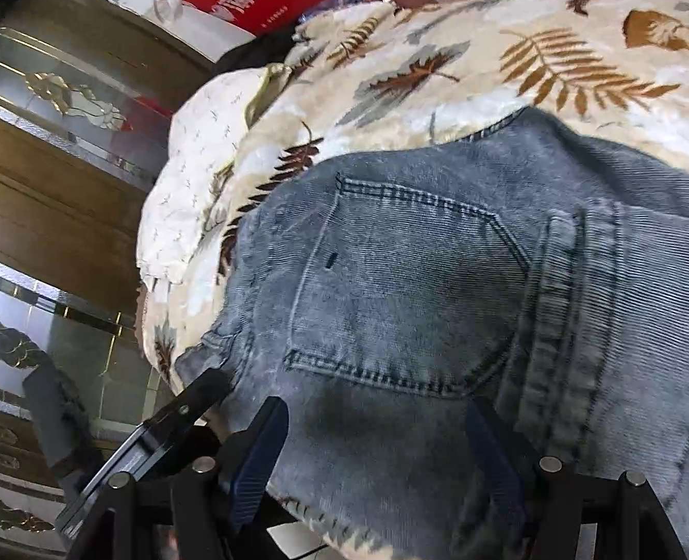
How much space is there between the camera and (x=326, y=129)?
1.074 feet

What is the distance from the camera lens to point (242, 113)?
46.5 cm

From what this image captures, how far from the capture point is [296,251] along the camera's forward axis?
17.9 cm

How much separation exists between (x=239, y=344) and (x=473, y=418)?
160mm

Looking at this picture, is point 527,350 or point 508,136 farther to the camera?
point 508,136

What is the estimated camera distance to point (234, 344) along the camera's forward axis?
20.8 cm

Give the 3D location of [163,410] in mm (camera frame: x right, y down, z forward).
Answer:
(-100, 67, 142)

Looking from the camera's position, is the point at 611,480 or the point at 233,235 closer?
the point at 611,480

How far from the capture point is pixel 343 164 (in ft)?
0.632

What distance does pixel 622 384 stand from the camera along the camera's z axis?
0.077m

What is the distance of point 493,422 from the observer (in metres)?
0.085

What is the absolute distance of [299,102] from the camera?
355 millimetres

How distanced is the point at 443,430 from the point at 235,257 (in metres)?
0.221

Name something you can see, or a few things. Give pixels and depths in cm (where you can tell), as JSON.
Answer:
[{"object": "wooden glass-panelled door", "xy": [33, 169]}, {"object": "pants", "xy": [471, 282], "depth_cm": 14.4}]

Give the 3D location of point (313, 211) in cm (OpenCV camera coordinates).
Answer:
(-2.0, -4.3, 19.6)

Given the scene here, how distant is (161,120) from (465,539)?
129.7 centimetres

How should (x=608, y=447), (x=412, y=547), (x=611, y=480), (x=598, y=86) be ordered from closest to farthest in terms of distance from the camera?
(x=611, y=480) < (x=608, y=447) < (x=412, y=547) < (x=598, y=86)

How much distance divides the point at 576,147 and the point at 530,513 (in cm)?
17.0
